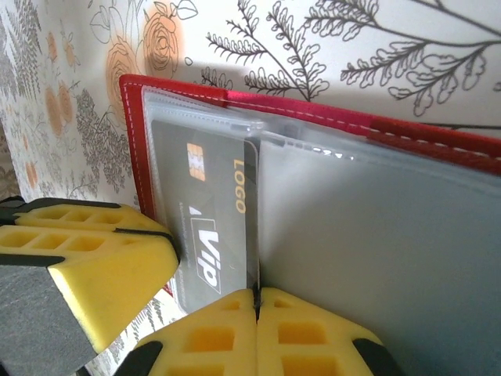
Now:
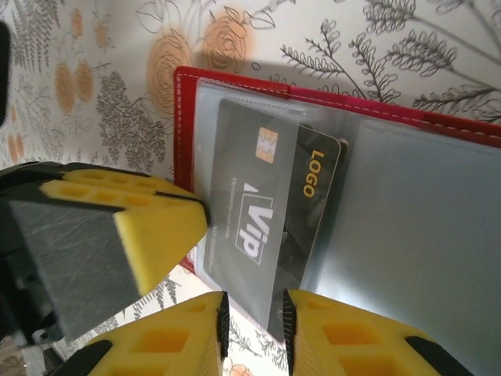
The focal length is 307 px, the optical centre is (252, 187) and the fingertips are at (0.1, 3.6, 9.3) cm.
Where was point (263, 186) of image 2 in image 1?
[204, 207]
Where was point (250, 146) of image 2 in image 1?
[184, 165]
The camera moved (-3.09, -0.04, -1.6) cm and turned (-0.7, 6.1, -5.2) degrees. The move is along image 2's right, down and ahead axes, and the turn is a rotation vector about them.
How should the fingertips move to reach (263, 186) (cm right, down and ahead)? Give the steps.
In image 1: (204, 207)
Lens distortion: small
With the camera's turn undone = (204, 207) rotated by (0.7, -6.1, 5.2) degrees = (168, 198)
Parallax in x = 168 - 263 = -95 px
Pixels from centre = 168 - 252 = -84 px
Depth = (focal length * move right - pixels from centre * move ahead) / parallax = (307 * (-3.09) - (-84) * (-1.6)) / (-95) = (-948.63 - 134.4) / (-95) = -1083.03 / (-95) = 11.4 cm
Right of the camera = (x - centre x) * depth / focal length = (263 - 252) * 11.4 / 307 = 0.4 cm
Down from the camera = (y - centre y) * depth / focal length = (186 - 187) * 11.4 / 307 = 0.0 cm
From the fingertips = (right, down, depth) - fingertips = (0.4, 0.0, 11.4) - (0.1, 3.6, 9.3) = (0.3, -3.6, 2.1) cm
Would the fingertips close on that exact spot? no
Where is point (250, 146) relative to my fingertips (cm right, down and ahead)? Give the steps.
In image 1: (184, 165)
Lens distortion: small
With the camera's turn undone = (184, 165) rotated by (0.7, -6.1, 5.2) degrees = (151, 153)
Parallax in x = 151 - 250 = -99 px
Pixels from centre = 151 - 252 = -101 px
Depth = (focal length * move right - pixels from centre * move ahead) / parallax = (307 * (-3.09) - (-101) * (-1.6)) / (-99) = (-948.63 - 161.6) / (-99) = -1110.23 / (-99) = 11.2 cm
Right of the camera = (x - centre x) * depth / focal length = (250 - 252) * 11.2 / 307 = -0.1 cm
Down from the camera = (y - centre y) * depth / focal length = (146 - 187) * 11.2 / 307 = -1.5 cm
From the fingertips = (right, down, depth) - fingertips = (-0.1, -1.5, 11.2) - (0.1, 3.6, 9.3) = (-0.2, -5.1, 1.9) cm
Would the fingertips close on that exact spot? no
